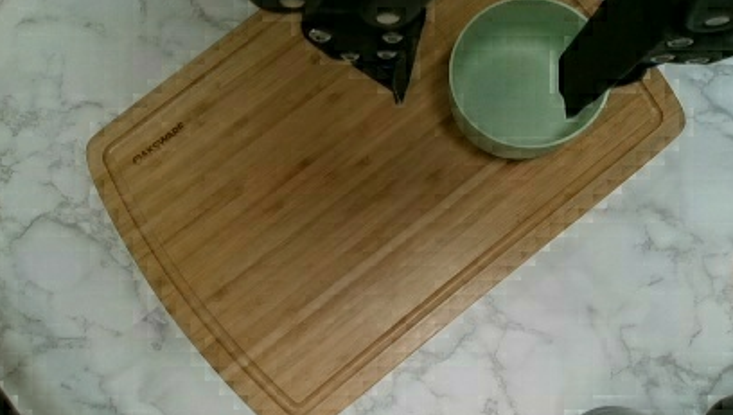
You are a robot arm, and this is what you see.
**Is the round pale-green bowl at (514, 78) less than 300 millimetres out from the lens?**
no

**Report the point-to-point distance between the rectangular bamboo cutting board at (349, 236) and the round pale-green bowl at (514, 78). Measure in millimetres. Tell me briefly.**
183 millimetres

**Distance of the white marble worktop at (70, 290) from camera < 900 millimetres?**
yes

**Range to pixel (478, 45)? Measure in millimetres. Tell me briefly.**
About 430 millimetres from the camera.

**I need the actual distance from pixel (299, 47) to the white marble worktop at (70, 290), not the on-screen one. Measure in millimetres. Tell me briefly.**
roughly 270 millimetres

